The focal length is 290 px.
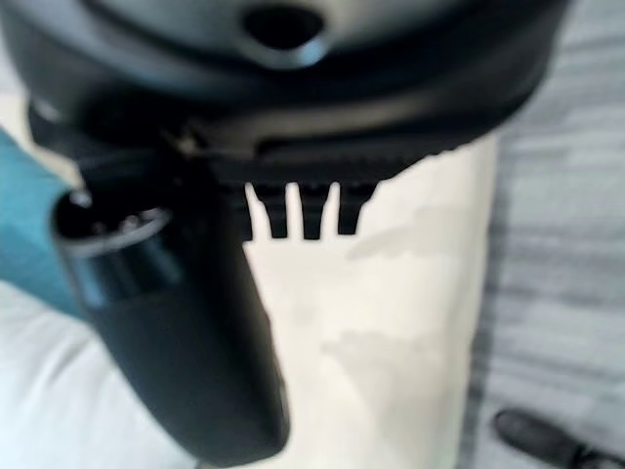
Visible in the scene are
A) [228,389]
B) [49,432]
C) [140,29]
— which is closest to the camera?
[140,29]

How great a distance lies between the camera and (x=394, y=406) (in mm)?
247

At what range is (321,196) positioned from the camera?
0.401ft

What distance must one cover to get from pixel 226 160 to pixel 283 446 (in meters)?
0.077

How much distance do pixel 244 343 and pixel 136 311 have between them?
0.022 meters

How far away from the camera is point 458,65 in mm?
43

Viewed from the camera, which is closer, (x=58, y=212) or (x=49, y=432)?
(x=58, y=212)

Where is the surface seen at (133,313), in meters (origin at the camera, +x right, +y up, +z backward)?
(-0.030, -0.012, -0.050)

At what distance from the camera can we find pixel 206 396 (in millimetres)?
61

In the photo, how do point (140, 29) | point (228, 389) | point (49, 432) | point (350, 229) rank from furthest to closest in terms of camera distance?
1. point (49, 432)
2. point (350, 229)
3. point (228, 389)
4. point (140, 29)

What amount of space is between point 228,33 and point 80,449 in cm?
34.2

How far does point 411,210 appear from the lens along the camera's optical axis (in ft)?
0.949

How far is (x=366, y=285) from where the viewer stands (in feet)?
0.951

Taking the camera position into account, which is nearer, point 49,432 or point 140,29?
point 140,29

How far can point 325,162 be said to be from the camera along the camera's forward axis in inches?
2.57

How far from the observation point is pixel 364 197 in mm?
119

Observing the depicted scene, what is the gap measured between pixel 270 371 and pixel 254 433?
1.5 centimetres

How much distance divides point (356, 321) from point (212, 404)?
234mm

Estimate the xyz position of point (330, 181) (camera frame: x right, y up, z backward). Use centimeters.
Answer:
(0.5, 1.7, -7.9)

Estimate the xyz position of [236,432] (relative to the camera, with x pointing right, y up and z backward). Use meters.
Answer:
(-0.017, -0.043, -0.068)

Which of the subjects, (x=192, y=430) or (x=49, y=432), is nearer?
(x=192, y=430)

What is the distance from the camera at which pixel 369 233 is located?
1.004ft

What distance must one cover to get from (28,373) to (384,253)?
0.342m
